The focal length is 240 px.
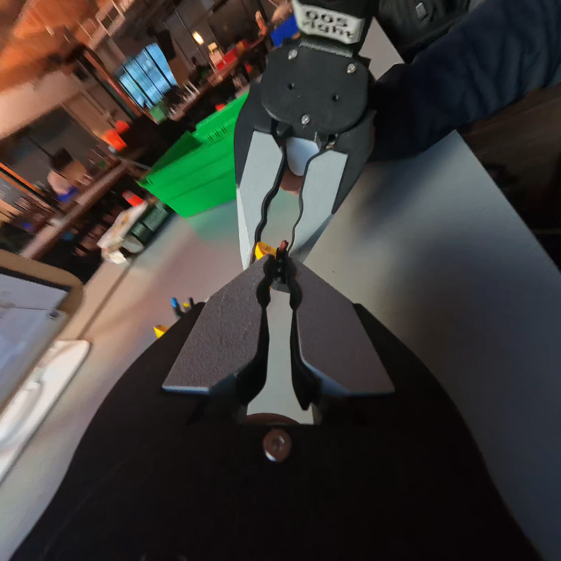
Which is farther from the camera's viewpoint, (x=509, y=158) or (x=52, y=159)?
(x=52, y=159)

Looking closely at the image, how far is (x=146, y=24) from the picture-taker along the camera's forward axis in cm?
486.6

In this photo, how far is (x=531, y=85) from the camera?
207 millimetres

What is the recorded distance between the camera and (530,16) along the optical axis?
0.18 m

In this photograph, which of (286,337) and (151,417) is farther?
(286,337)

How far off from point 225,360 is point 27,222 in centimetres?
663.5

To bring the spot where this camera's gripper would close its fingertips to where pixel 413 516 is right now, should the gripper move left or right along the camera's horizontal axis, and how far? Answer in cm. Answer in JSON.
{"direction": "right", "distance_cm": 2.3}

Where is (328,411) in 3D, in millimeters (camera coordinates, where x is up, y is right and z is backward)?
(-33, 12, -60)

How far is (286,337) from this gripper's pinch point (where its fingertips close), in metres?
0.08

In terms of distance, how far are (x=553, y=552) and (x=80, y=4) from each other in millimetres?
7988

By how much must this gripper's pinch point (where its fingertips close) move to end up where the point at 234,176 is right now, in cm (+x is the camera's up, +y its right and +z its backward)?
(16.1, -7.8, -24.4)

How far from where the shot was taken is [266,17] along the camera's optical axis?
404.9 centimetres

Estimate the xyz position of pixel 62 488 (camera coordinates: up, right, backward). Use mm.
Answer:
(-41, -43, -47)

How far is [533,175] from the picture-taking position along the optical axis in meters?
0.96

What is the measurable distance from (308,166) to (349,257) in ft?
0.30

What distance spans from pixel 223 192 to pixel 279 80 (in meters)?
0.29

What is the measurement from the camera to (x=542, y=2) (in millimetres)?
181

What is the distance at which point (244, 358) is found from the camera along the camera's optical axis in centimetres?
7.3

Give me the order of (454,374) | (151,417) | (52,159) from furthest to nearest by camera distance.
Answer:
(52,159) → (454,374) → (151,417)

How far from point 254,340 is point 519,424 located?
0.435 feet

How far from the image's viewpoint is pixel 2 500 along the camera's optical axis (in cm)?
25.2

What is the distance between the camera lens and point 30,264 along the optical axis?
33.6cm

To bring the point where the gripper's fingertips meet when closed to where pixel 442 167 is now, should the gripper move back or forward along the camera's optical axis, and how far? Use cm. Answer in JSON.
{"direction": "forward", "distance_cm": 7.7}

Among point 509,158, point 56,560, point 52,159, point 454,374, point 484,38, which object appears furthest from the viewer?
point 52,159

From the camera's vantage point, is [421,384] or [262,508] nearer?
[262,508]

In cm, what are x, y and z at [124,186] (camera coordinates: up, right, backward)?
(75.7, -126.2, -190.2)

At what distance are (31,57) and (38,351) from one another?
7407mm
